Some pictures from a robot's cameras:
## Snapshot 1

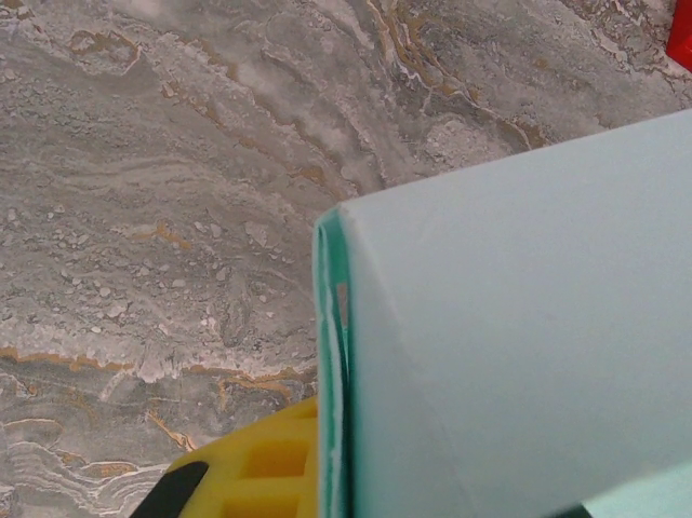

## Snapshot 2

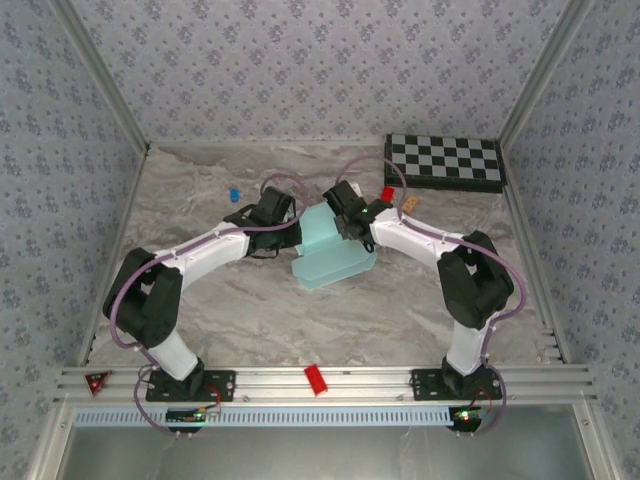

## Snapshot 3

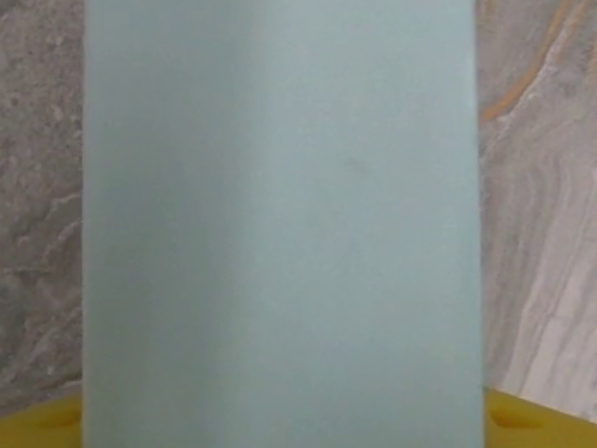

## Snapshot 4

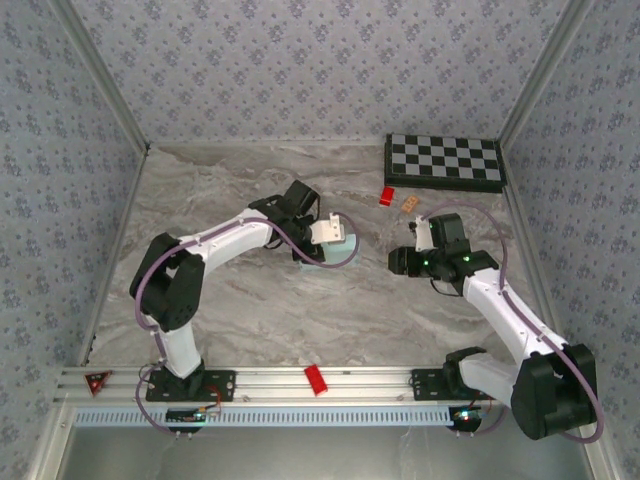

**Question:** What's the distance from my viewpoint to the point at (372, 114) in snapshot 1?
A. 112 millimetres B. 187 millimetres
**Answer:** B

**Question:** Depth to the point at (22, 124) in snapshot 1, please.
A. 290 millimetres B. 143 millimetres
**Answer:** B

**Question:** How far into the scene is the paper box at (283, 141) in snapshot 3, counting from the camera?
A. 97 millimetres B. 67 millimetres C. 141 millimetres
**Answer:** B

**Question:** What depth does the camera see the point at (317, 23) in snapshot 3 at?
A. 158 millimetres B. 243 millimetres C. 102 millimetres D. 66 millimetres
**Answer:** D

